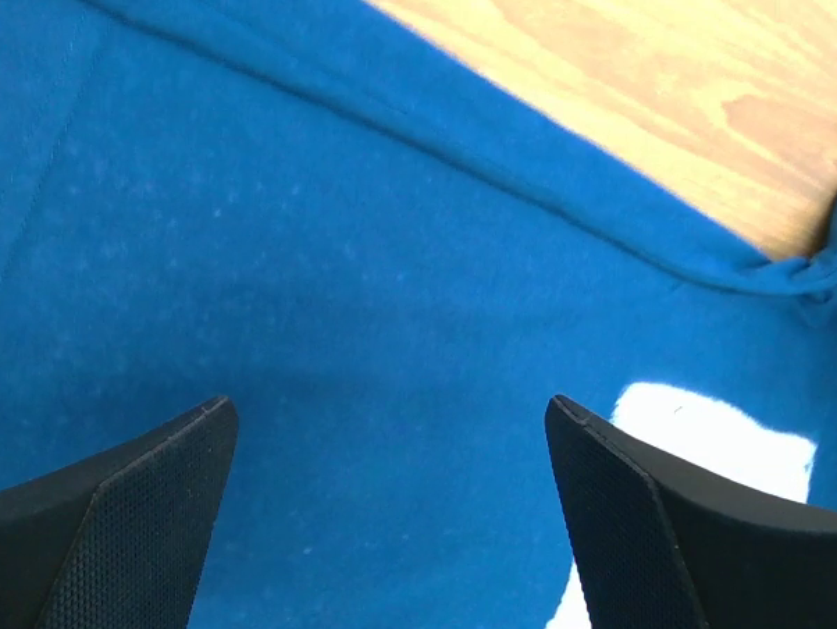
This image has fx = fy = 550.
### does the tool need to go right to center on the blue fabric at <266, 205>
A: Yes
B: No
B: No

